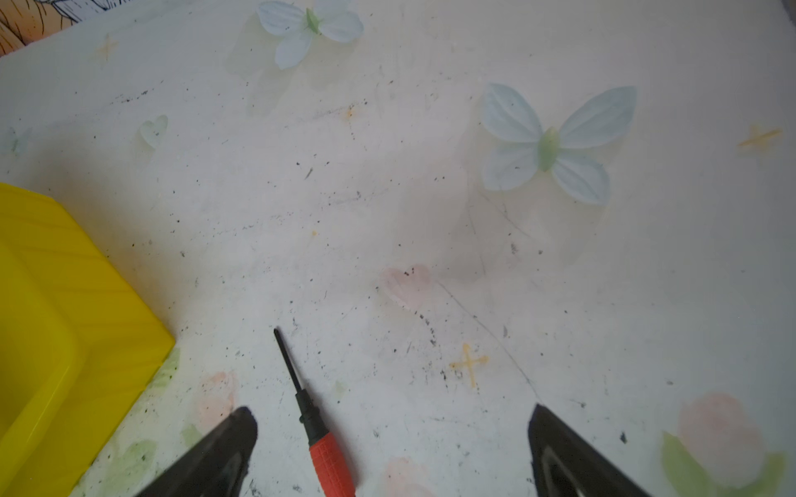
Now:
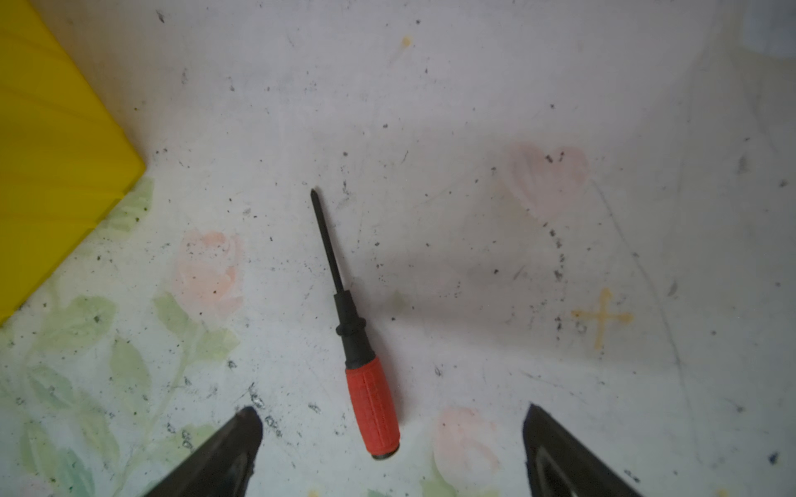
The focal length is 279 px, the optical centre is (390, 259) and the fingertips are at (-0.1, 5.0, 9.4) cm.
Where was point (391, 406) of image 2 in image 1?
[346, 470]
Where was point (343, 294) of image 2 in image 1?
[301, 392]
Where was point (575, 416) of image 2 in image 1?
[477, 442]
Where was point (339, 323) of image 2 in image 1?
[301, 414]
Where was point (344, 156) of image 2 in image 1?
[291, 303]
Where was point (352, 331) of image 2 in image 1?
[309, 417]
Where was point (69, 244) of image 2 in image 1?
[127, 406]
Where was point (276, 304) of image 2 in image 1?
[262, 412]
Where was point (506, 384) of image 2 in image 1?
[423, 431]
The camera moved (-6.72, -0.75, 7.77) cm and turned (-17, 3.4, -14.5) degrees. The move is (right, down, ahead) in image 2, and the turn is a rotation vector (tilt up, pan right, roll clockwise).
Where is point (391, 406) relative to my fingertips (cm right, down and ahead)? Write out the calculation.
In image 1: (346, 470)
Lens distortion: small
Corrected for the turn = (346, 470) rotated by (17, -3.4, 14.5) degrees = (301, 347)
Shift in x = 301 - 391 = -90 px
Pixels from centre = 301 - 390 = -89 px
Depth = (focal length · move right - pixels from centre · move ahead) / shift = (279 · (-6.72) - (-89) · 7.77) / (-90) = (-1874.88 - (-691.53)) / (-90) = -1183.35 / (-90) = 13.1 cm
Right of the camera ≈ 0.0 cm
Down from the camera ≈ 6.4 cm
Offset = (right, down, depth) - fingertips = (0.0, 6.4, 13.1) - (-0.1, 5.0, 9.4) = (0.1, 1.4, 3.7) cm
Would closing now pinch that exact spot? no
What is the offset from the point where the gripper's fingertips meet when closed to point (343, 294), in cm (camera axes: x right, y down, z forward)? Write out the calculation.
In image 1: (301, 392)
Lens distortion: small
Corrected for the turn = (301, 392) rotated by (17, -3.4, 14.5) degrees = (271, 277)
Shift in x = 271 - 343 = -72 px
Pixels from centre = 271 - 390 = -119 px
Depth = (focal length · move right - pixels from centre · move ahead) / shift = (279 · (-6.72) - (-119) · 7.77) / (-72) = (-1874.88 - (-924.63)) / (-72) = -950.25 / (-72) = 13.2 cm
Right of the camera = (x - centre x) · depth / focal length = (343 - 390) · 13.2 / 279 = -2.2 cm
Down from the camera = (y - centre y) · depth / focal length = (294 - 259) · 13.2 / 279 = 1.7 cm
Offset = (right, down, depth) - fingertips = (-2.2, 1.7, 13.2) - (-0.1, 5.0, 9.4) = (-2.1, -3.3, 3.8) cm
Would closing now pinch that exact spot? no
